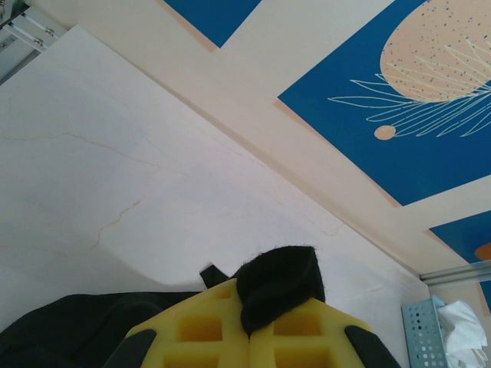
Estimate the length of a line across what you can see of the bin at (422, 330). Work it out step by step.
Physical size ~ 7.7 cm
Edges: (406, 339), (440, 332)
Apparent size = sqrt((440 - 406)**2 + (339 - 332)**2) = 35 px
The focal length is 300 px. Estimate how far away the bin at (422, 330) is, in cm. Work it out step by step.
Distance = focal length * physical size / apparent size = 300 * 7.7 / 35 = 66.0 cm
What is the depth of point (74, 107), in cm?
40.1
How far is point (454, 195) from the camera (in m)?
0.647
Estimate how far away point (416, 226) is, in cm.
75.1
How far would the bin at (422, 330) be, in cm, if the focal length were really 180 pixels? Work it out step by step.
Distance = focal length * physical size / apparent size = 180 * 7.7 / 35 = 39.6 cm
